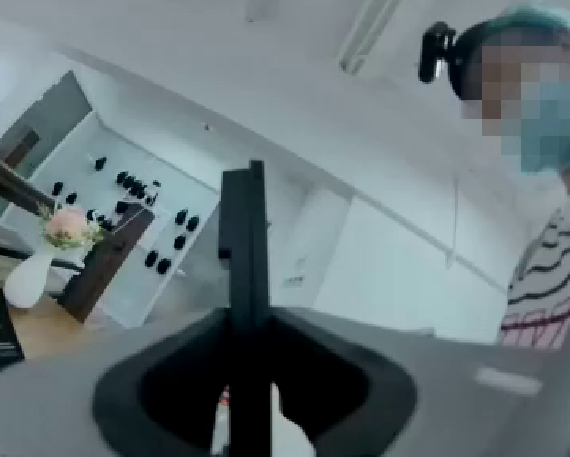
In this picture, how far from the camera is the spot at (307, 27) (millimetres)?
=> 2234 mm
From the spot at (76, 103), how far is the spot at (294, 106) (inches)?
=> 130.5 in
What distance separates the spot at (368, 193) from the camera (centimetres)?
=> 194.2 cm
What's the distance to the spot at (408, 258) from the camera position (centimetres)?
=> 196.7 cm
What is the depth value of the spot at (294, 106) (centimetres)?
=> 195.6 cm
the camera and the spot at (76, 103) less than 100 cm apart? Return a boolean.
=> false
